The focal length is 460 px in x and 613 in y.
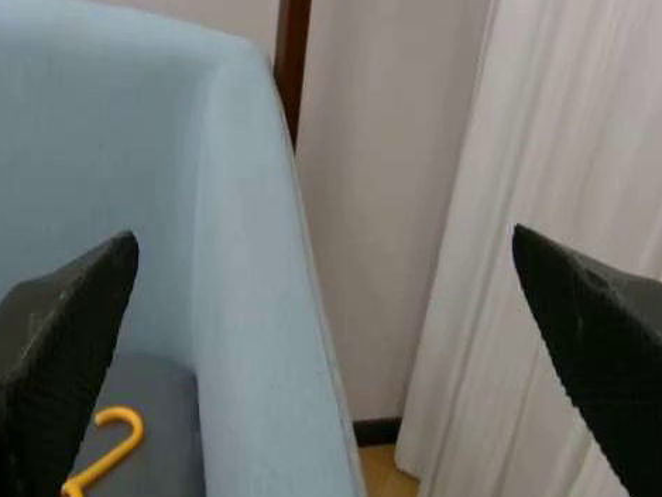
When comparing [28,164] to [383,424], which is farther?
[383,424]

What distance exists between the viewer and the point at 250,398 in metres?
0.354

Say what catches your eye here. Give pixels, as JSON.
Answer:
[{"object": "hanger", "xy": [100, 465]}]

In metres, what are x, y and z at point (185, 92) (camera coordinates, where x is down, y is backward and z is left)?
(-0.165, -0.627, 0.206)

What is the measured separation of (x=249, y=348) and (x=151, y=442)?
0.224m

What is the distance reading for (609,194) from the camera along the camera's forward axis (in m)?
0.675

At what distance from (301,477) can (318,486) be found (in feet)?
0.041

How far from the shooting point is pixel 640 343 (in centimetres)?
8.8

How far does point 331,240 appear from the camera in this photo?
38.19 inches

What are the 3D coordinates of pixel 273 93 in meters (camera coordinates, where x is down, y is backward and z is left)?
(-0.160, -0.628, 0.082)

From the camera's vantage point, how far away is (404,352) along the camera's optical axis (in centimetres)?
112.2

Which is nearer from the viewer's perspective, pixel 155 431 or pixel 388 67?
pixel 155 431

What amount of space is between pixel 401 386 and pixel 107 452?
79.3 centimetres

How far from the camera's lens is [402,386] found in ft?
3.778

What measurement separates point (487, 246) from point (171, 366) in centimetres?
56.4

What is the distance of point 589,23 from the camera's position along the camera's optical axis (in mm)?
695

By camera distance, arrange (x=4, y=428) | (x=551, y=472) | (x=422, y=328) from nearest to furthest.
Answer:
(x=4, y=428), (x=551, y=472), (x=422, y=328)

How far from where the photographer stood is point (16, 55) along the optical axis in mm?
548
